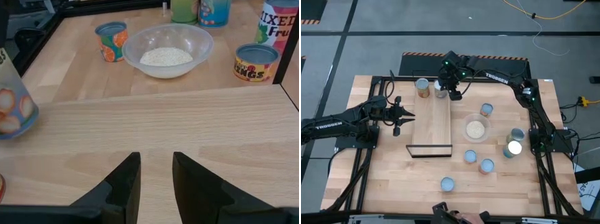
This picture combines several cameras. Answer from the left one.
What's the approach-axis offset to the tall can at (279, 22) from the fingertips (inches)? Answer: 11.6
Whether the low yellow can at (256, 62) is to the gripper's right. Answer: yep
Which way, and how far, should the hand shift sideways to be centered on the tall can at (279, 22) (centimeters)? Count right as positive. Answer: 22.6
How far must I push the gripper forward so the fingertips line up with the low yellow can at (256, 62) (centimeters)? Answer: 25.5
